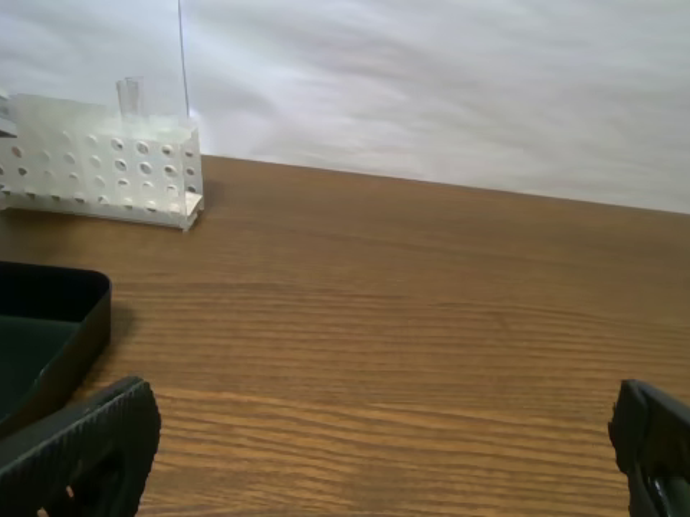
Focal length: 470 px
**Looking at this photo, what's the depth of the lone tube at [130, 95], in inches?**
About 17.4 inches.

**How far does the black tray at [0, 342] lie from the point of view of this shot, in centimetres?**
I'd estimate 32.6 centimetres.

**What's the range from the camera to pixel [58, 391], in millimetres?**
276 millimetres.

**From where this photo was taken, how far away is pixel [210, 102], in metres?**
Around 0.592 metres.

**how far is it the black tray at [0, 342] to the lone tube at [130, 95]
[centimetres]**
I'd say 23.6 centimetres.

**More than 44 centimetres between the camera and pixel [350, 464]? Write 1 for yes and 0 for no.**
0

